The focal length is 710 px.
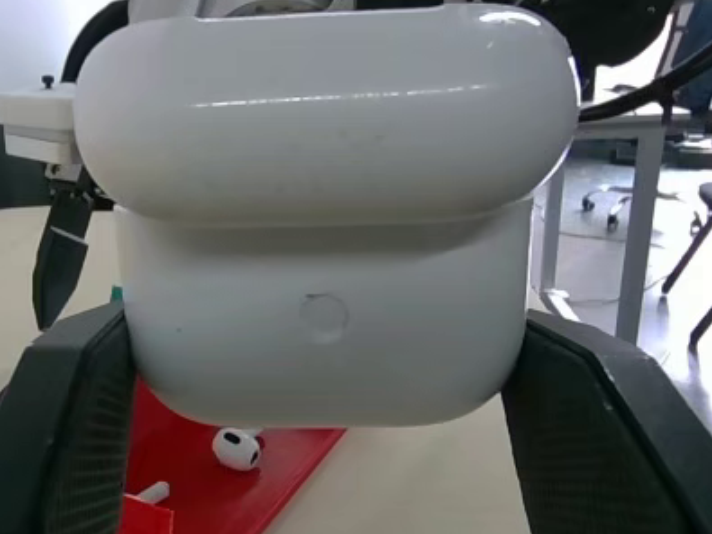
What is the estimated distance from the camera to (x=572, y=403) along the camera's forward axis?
80mm

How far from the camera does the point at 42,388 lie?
0.225 ft

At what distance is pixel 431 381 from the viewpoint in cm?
8.6

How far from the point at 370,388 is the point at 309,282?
0.015m

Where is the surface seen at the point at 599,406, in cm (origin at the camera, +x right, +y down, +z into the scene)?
(2.4, 1.4, 7.4)

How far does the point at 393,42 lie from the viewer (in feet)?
0.244

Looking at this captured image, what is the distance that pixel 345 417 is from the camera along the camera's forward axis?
8.9 cm

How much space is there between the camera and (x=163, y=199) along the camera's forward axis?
0.246ft

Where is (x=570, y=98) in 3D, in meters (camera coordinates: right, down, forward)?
(0.022, -0.017, 0.077)

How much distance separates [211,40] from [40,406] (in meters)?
0.042

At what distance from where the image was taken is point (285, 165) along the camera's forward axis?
0.237 feet

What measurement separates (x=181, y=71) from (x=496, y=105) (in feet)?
0.105

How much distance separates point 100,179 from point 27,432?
0.029 metres

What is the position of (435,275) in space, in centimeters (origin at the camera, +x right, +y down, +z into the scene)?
(0.9, 0.1, 8.2)

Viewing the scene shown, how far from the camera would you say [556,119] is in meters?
0.075

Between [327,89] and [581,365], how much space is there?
0.040 m

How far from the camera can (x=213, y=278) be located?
0.269 feet

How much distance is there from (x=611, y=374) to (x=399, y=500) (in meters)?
0.213
